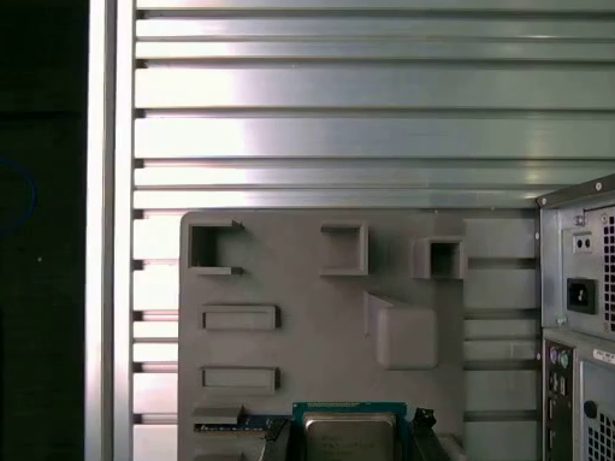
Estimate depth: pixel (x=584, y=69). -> about 380 mm
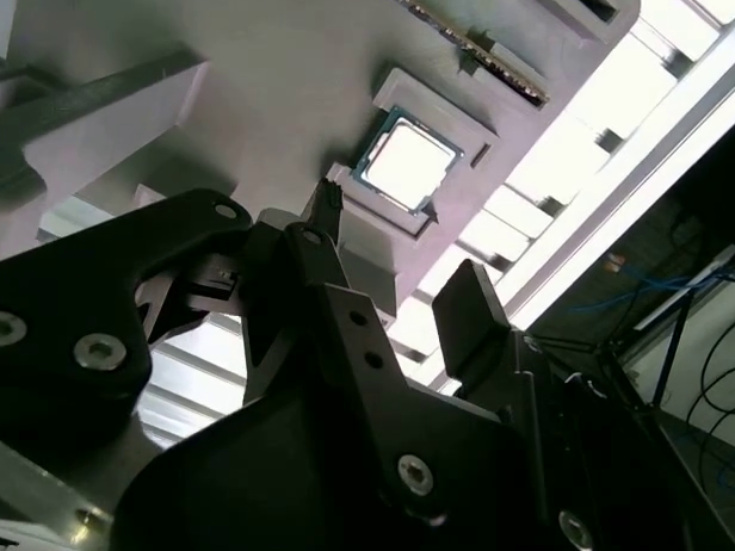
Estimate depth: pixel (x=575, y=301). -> about 1305 mm
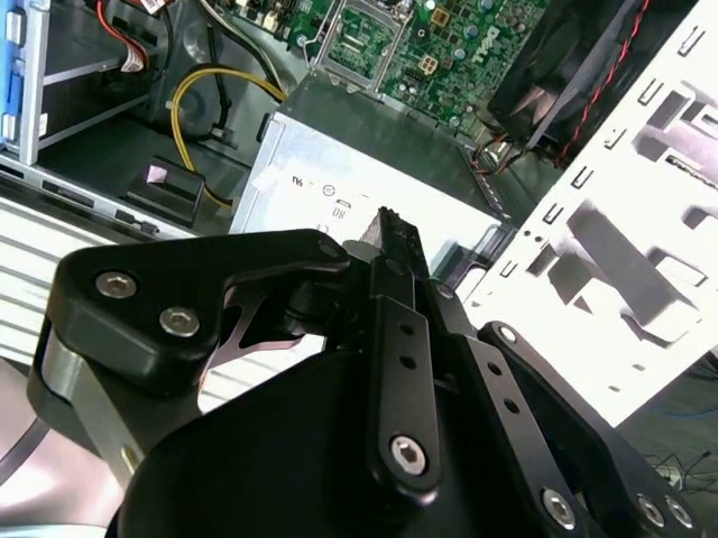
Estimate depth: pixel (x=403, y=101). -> about 347 mm
